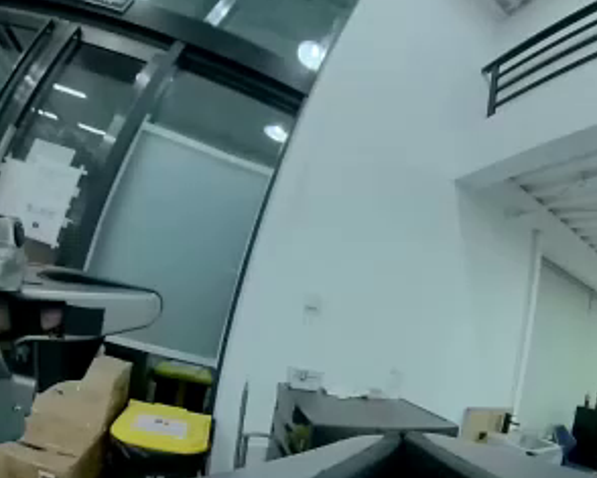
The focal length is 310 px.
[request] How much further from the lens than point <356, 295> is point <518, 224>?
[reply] 0.54 metres
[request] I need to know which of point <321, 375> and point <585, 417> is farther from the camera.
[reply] point <585, 417>
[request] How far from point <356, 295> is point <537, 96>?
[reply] 1.73 metres
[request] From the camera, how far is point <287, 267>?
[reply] 1.67 metres
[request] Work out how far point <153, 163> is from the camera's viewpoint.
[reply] 1.91 metres
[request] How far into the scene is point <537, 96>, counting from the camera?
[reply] 1.50 metres
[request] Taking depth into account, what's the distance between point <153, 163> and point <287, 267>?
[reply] 1.05 metres
